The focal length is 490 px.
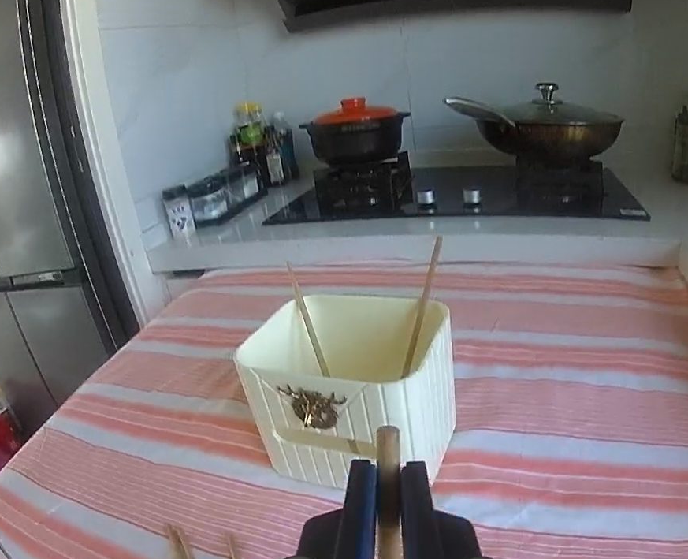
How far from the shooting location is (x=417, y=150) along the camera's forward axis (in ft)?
4.32

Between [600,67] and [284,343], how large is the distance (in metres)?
1.12

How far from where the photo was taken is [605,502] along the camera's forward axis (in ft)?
1.05

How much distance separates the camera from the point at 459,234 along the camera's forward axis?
0.78 m

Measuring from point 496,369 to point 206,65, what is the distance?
3.627 ft

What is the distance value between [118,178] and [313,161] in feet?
2.08

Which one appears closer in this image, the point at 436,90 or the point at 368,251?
the point at 368,251

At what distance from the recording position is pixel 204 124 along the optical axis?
47.02 inches

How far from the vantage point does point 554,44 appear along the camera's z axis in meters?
1.07

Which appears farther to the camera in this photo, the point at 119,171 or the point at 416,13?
the point at 416,13

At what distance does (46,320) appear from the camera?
1157 mm

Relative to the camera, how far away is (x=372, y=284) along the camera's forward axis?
0.77 meters

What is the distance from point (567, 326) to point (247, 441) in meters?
0.41

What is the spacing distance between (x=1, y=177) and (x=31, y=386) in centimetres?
74.5

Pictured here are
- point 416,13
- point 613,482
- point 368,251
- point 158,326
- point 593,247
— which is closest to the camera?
point 613,482

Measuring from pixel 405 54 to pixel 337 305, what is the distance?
99.5 centimetres

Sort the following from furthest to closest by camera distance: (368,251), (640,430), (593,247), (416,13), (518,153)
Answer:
(416,13) > (518,153) > (368,251) > (593,247) > (640,430)

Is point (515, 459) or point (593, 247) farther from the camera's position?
point (593, 247)

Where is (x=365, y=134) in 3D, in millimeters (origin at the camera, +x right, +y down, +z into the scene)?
(41, -312, 1008)

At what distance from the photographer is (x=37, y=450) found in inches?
19.81

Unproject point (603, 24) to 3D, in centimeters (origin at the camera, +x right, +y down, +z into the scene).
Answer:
(64.0, -68.9, 99.7)

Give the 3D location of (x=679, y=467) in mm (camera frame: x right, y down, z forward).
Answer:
(295, 157, 328)

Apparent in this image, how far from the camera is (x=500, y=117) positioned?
796mm
